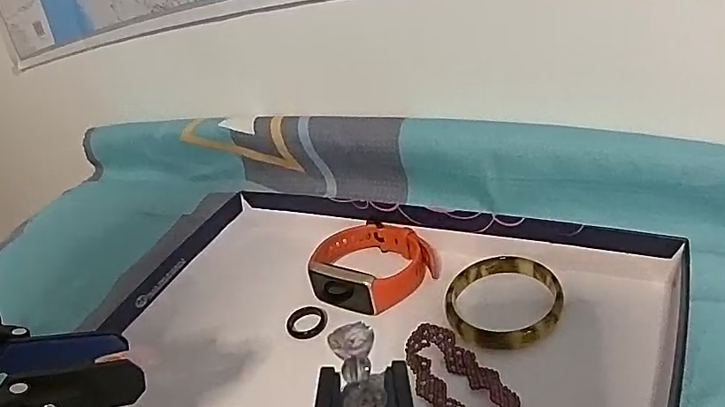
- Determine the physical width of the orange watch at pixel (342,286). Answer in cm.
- Maybe 6.8 cm.
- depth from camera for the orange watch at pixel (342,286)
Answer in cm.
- 29.4 cm from the camera.
